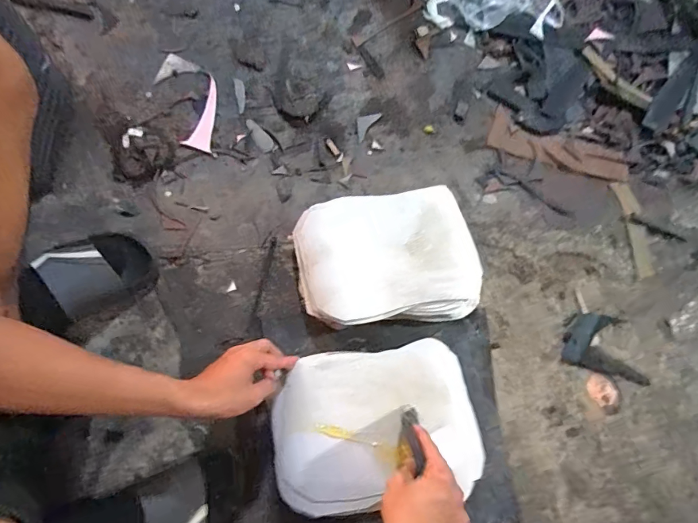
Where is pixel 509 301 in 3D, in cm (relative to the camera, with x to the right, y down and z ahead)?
(25.9, 6.4, 66.4)

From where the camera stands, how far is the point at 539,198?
0.721 metres

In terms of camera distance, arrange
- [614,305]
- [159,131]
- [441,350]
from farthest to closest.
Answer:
[159,131]
[614,305]
[441,350]

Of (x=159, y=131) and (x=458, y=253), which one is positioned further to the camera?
(x=159, y=131)

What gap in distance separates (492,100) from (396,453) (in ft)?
2.201

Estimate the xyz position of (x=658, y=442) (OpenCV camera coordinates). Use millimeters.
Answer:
(463, 271, 615)

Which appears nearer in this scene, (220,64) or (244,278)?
(244,278)

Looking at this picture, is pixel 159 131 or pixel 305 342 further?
pixel 159 131

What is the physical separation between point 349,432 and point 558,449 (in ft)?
1.052

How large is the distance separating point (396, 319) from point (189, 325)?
30.7cm

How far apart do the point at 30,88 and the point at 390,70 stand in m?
0.629

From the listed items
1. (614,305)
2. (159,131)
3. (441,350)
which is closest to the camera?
(441,350)

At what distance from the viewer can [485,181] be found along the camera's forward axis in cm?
74.0

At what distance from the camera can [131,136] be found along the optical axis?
2.355 feet

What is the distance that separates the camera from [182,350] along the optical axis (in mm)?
601

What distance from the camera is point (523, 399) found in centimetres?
62.6

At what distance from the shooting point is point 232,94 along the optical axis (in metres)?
0.778

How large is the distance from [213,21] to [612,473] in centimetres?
104.6

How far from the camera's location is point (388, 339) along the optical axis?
24.18 inches

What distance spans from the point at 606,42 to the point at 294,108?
0.640 m

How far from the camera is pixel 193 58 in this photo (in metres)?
0.796

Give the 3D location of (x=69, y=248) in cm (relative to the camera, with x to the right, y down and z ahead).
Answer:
(-39.5, -1.9, 58.3)

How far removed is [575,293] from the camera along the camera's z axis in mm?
674
